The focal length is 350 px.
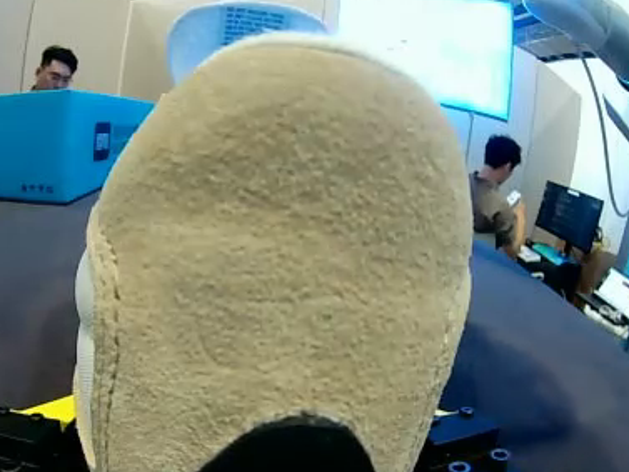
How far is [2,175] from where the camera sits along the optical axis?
30.9 centimetres

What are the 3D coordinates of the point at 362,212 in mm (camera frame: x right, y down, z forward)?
(7, -3, 51)

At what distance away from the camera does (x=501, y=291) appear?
354 mm

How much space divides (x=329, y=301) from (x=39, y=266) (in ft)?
0.810

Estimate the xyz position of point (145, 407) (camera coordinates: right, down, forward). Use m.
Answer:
(-0.025, 0.026, 0.044)

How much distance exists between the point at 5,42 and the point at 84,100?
2.173 m

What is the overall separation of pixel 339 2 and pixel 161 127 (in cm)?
241.8

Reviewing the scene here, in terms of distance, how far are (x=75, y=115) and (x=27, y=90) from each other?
90.16 inches

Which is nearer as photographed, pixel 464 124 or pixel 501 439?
pixel 501 439

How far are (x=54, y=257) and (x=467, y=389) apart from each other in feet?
0.980

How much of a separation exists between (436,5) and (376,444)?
2.142 meters

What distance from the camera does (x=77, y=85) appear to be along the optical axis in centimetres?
196.6

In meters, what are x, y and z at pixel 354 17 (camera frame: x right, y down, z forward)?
(0.318, -1.343, 1.885)

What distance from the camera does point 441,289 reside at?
56 mm

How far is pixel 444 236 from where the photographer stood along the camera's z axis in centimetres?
5.5

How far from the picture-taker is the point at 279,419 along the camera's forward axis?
4.7cm

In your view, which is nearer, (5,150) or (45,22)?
(5,150)

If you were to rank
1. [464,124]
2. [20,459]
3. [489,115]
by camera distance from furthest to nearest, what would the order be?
[464,124]
[489,115]
[20,459]

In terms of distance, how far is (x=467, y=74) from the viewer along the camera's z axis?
5.197 feet

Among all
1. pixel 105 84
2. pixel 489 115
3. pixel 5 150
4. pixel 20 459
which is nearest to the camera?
pixel 20 459

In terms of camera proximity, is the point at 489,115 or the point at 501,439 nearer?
the point at 501,439

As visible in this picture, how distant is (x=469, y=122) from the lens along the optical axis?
5.748 ft

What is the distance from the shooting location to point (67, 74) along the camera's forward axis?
49.89 inches
